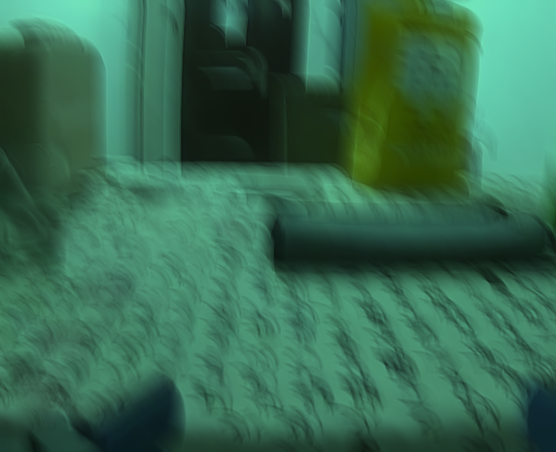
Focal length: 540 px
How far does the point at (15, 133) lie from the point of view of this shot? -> The scene depth at the point at (15, 133) is 62.7cm.
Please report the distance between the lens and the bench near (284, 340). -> The bench near (284, 340) appears at a camera distance of 36.1cm.
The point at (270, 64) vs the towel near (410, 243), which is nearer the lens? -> Looking at the point at (270, 64) and the towel near (410, 243), what sits nearer the lens is the towel near (410, 243).
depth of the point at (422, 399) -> From where the picture was taken, the point at (422, 399) is about 28.5cm away.
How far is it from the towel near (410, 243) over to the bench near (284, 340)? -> The bench near (284, 340) lies at a distance from the towel near (410, 243) of about 19.5cm.
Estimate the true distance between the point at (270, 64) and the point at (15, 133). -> Measured point to point, the point at (270, 64) and the point at (15, 133) are 444.1cm apart.
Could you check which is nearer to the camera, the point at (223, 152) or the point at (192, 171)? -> Between the point at (223, 152) and the point at (192, 171), the one more in the foreground is the point at (192, 171).
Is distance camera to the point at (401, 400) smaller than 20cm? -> no
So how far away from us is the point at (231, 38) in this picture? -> The point at (231, 38) appears at a camera distance of 483.7cm.
